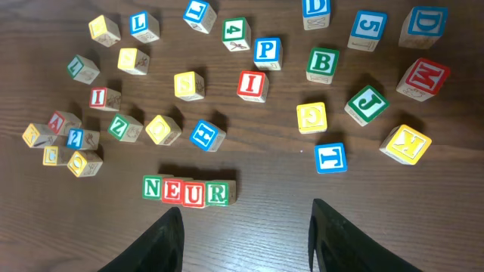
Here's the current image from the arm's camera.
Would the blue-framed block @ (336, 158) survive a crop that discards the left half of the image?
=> Yes
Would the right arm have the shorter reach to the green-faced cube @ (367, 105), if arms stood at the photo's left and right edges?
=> Yes
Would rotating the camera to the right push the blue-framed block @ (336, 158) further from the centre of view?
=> No
